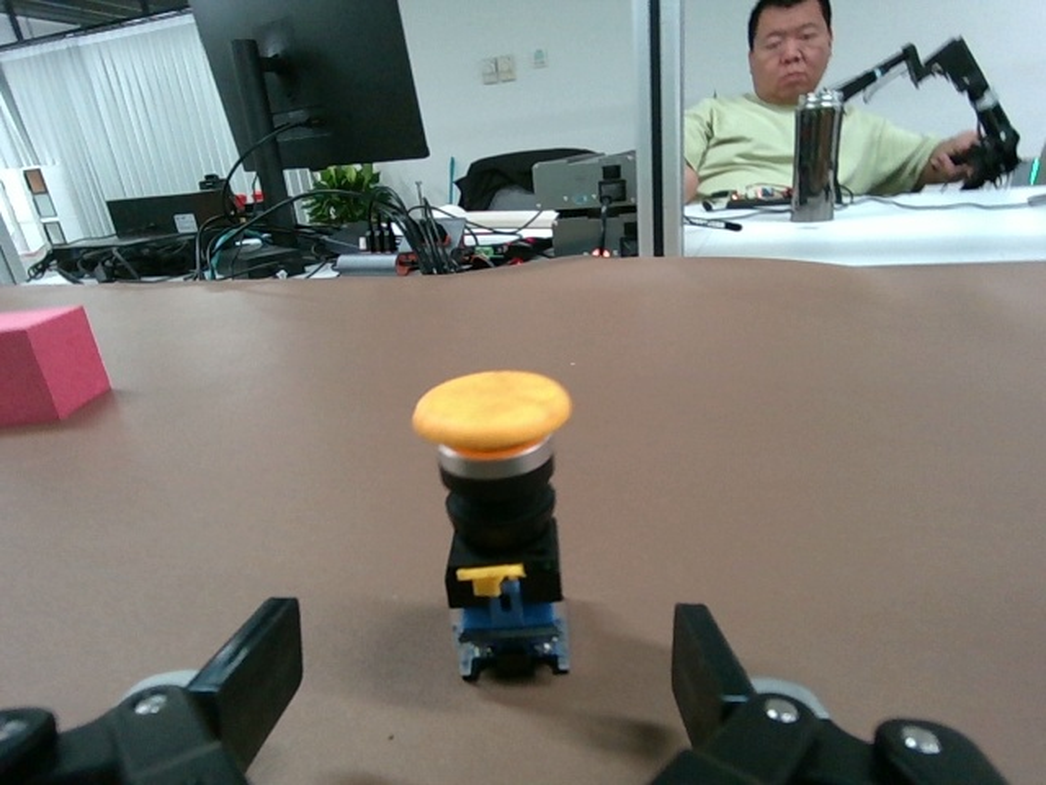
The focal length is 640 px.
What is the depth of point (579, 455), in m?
0.280
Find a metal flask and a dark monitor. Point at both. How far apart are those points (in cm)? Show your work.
Metal flask: pixel (818, 156), depth ≈ 89.6 cm
Dark monitor: pixel (311, 82), depth ≈ 96.1 cm
Difference across the image ≈ 75.7 cm
Depth difference = 96.1 - 89.6 = 6.5 cm
Straight-line distance = sqrt(difference across the image^2 + depth difference^2) = sqrt(75.7^2 + 6.5^2) = 76.0 cm
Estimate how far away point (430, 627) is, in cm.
18.7
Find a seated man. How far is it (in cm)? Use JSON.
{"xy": [744, 151], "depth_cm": 140.7}
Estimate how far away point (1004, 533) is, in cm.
20.3
